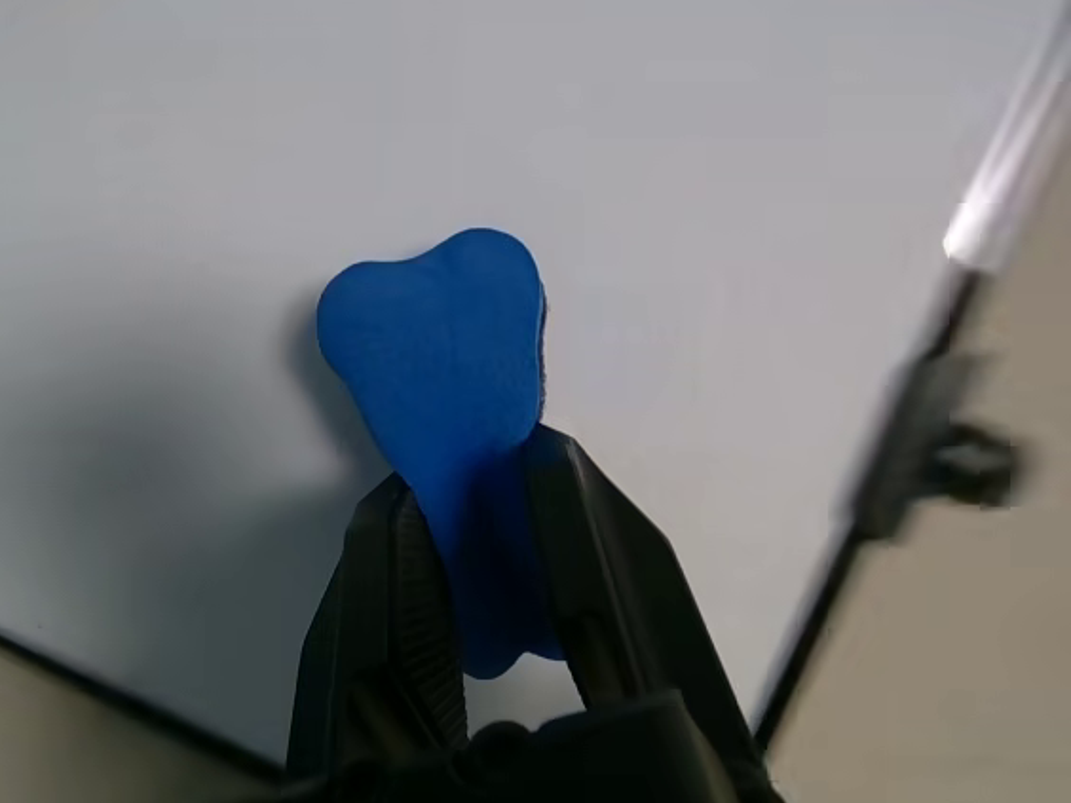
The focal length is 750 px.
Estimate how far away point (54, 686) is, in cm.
17.8
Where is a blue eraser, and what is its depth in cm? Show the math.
Pixel: (432, 338)
Edge pixels: (414, 258), (531, 651)
Size in the image = √((531 - 414)² + (651 - 258)²) = 410 px
Actual size ≈ 7.1 cm
Depth = focal length · actual size / size in the image = 750 · 7.1 / 410 = 13.0 cm
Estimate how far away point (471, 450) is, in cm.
12.5
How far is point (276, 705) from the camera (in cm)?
17.4
